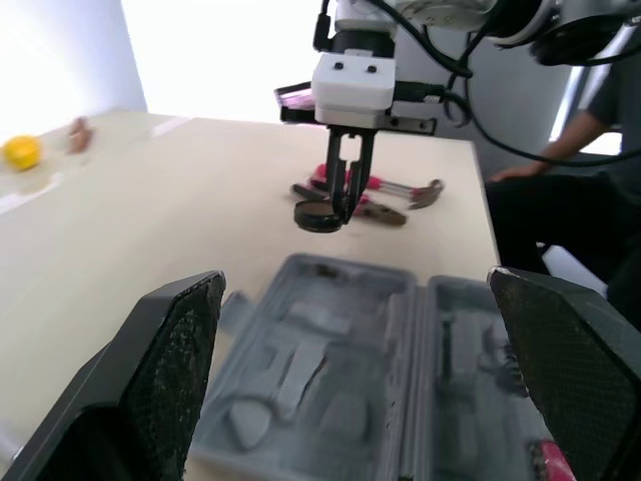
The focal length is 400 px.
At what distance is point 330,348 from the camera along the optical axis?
27.5cm

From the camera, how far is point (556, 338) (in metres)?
0.075

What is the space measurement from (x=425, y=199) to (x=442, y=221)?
0.045 m

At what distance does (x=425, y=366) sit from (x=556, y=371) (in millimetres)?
181

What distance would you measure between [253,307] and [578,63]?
322mm

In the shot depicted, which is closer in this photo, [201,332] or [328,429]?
[201,332]

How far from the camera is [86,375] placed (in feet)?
0.195

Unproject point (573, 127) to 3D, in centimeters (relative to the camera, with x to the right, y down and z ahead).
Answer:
(57.9, -26.6, 91.3)

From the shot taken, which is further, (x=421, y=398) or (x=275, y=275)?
(x=275, y=275)

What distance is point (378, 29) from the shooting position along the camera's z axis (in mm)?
264

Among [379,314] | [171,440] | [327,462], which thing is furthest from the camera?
[379,314]

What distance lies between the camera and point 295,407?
0.233m

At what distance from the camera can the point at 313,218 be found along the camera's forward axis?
302 millimetres

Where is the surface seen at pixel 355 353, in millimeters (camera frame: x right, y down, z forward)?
(21, 76, 272)

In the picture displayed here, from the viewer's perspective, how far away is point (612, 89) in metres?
0.844

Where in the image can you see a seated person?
[567, 150]

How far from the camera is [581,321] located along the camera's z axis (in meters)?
0.068

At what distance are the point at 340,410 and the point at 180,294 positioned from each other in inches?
7.31
